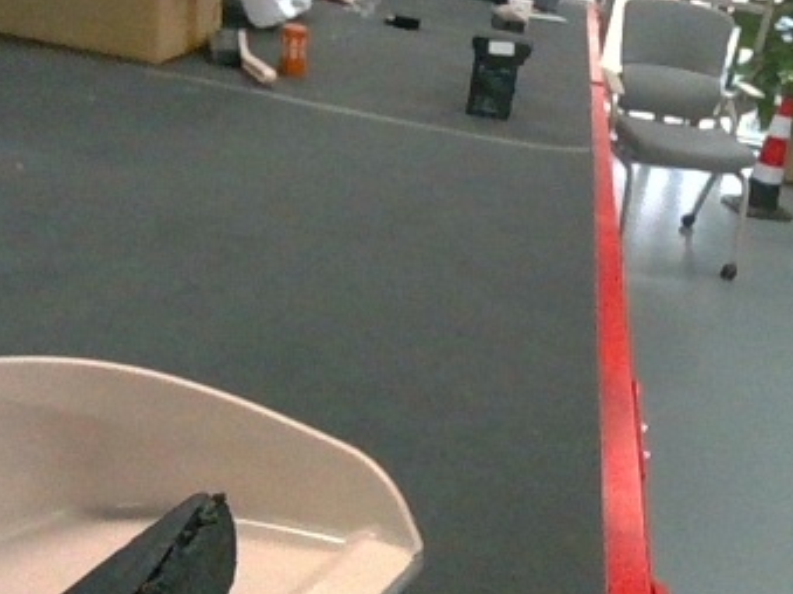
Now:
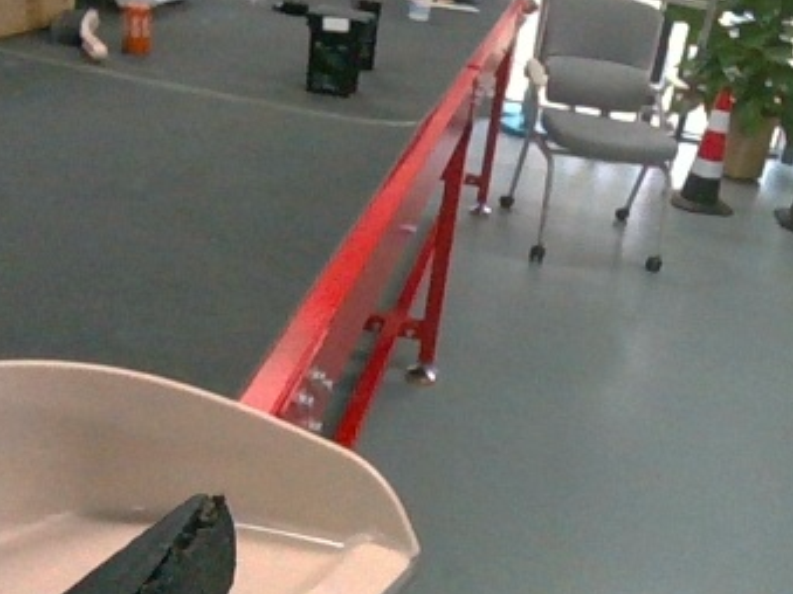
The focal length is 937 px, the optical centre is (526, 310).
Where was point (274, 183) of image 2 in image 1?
[498, 217]
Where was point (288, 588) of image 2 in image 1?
moved
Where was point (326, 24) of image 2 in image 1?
[492, 48]
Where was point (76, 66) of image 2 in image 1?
[250, 91]
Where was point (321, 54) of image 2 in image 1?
[485, 78]
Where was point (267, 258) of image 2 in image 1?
[538, 299]
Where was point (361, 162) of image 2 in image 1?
[561, 192]
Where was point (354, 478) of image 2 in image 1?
moved
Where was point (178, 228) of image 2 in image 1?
[441, 268]
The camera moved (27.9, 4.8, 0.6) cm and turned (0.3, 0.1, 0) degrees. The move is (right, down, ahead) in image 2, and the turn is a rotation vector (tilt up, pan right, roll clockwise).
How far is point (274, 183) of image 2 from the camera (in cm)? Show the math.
In image 1: (498, 217)
Lens distortion: small
Corrected for the turn = (498, 217) rotated by (-0.3, -0.1, 0) degrees = (496, 222)
Shift in x = 496 − 274 = 222 px
Pixels from centre = 496 − 526 = -30 px
Depth = (focal length × move right − pixels from centre × move ahead) / shift = (937 × 27.9 − (-30) × 0.6) / 222 = (26142.3 − (-18)) / 222 = 26160.3 / 222 = 117.8 cm
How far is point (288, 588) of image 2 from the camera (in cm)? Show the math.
In image 1: it moved, so can't triangulate
Depth ≈ 31.0 cm
